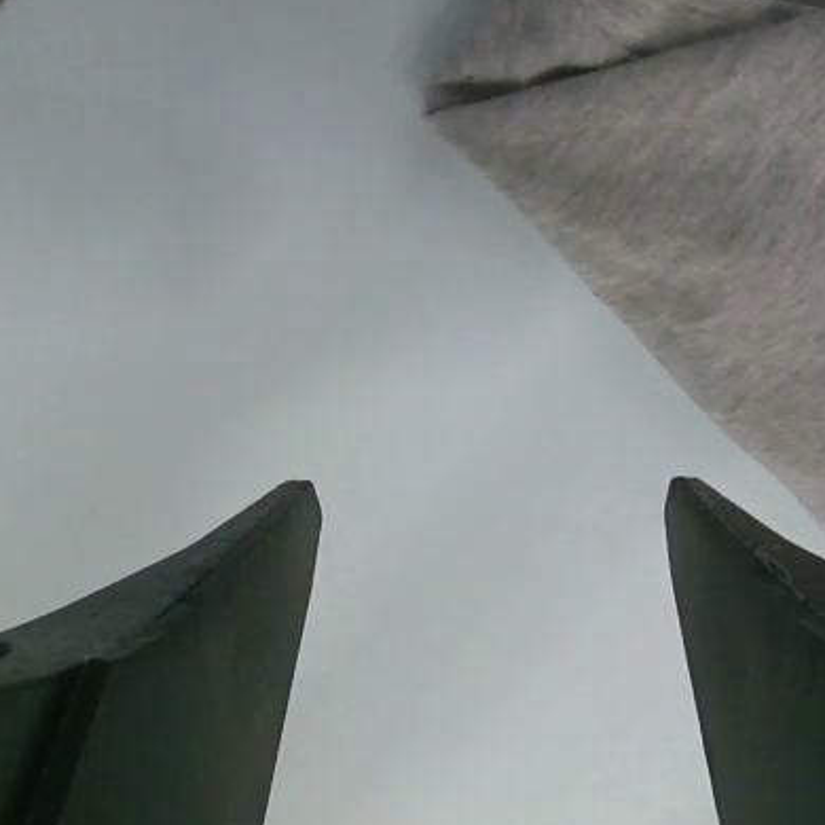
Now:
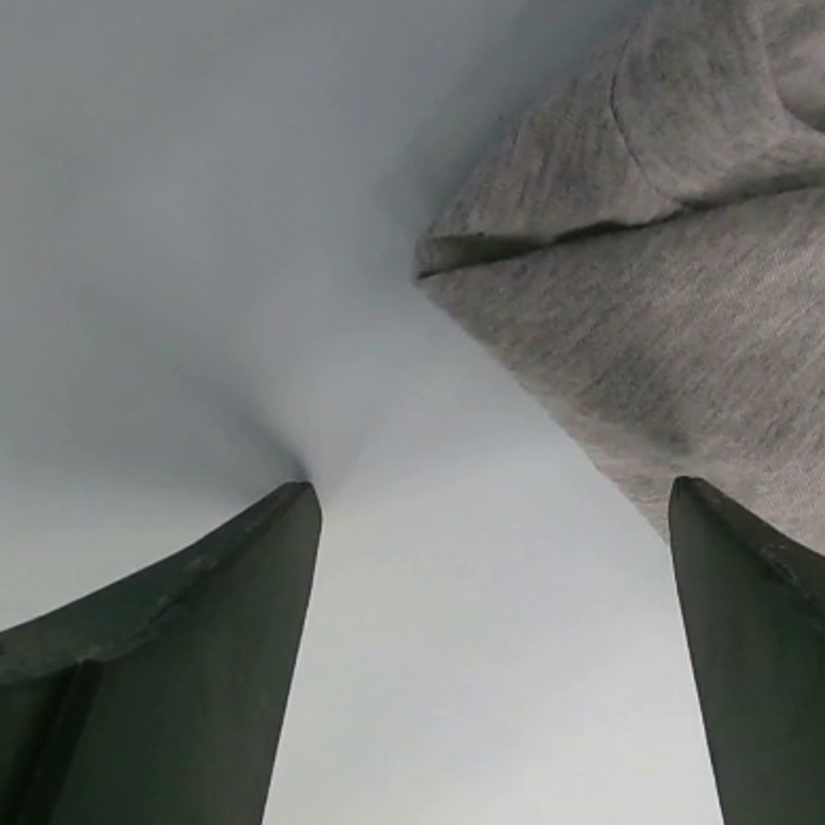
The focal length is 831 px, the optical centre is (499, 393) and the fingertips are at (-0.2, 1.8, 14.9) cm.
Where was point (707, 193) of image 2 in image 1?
[648, 40]
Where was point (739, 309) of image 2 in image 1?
[686, 132]
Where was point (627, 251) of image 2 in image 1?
[586, 86]
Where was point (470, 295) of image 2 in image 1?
[467, 124]
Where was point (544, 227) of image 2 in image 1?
[519, 68]
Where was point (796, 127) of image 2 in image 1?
out of view
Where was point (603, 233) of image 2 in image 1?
[568, 76]
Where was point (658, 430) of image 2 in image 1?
[631, 234]
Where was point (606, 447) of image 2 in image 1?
[594, 264]
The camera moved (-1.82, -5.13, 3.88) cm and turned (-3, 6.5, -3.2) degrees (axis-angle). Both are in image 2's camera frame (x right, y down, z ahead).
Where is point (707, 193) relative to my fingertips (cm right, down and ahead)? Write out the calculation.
Match in image 1: (648, 40)
Lens distortion: small
Without the rotation = (648, 40) rotated by (3, -6.5, 3.2) degrees = (575, 0)
Shift in y = 0 - 193 = -193 px
Pixels from centre = 0 - 393 = -393 px
Depth = (focal length × move down - pixels from centre × move ahead) / shift = (831 × (-5.13) - (-393) × 3.88) / (-193) = (-4263.03 - (-1524.84)) / (-193) = -2738.19 / (-193) = 14.2 cm
Right of the camera = (x - centre x) × depth / focal length = (707 - 499) × 14.2 / 831 = 3.6 cm
Down from the camera = (y - centre y) × depth / focal length = (193 - 393) × 14.2 / 831 = -3.4 cm
Offset = (right, down, depth) - fingertips = (3.6, -3.4, 14.2) - (-0.2, 1.8, 14.9) = (3.8, -5.2, -0.7) cm
Is that point where the fingertips would close? no
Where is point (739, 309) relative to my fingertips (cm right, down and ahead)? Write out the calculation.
Match in image 1: (686, 132)
Lens distortion: small
Without the rotation = (686, 132) rotated by (3, -6.5, 3.2) degrees = (607, 97)
Shift in y = 97 - 309 = -212 px
Pixels from centre = 97 - 393 = -296 px
Depth = (focal length × move down - pixels from centre × move ahead) / shift = (831 × (-5.13) - (-296) × 3.88) / (-212) = (-4263.03 - (-1148.48)) / (-212) = -3114.55 / (-212) = 14.7 cm
Right of the camera = (x - centre x) × depth / focal length = (739 - 499) × 14.7 / 831 = 4.2 cm
Down from the camera = (y - centre y) × depth / focal length = (309 - 393) × 14.7 / 831 = -1.5 cm
Offset = (right, down, depth) - fingertips = (4.2, -1.5, 14.7) - (-0.2, 1.8, 14.9) = (4.4, -3.3, -0.2) cm
Is that point where the fingertips would close? no
